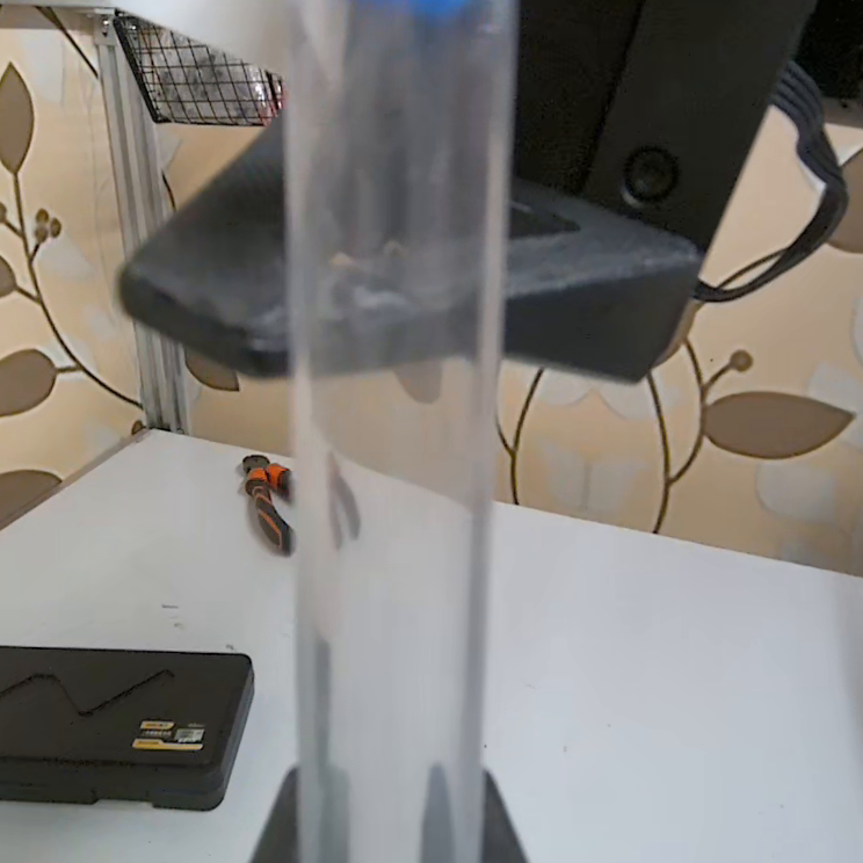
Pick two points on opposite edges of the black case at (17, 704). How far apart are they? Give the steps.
Physical span ~ 8.7 cm
Opposite edges: (14, 799), (19, 647)
Apparent span = sqrt((19 - 14)**2 + (799 - 647)**2) = 152 px
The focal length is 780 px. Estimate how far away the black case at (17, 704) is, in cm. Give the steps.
Distance = focal length * physical span / apparent span = 780 * 8.7 / 152 = 44.6 cm
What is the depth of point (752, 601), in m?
0.56
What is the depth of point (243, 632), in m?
0.54
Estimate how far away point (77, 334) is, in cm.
75.7
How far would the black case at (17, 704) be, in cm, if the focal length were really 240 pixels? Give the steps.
Distance = focal length * physical span / apparent span = 240 * 8.7 / 152 = 13.7 cm
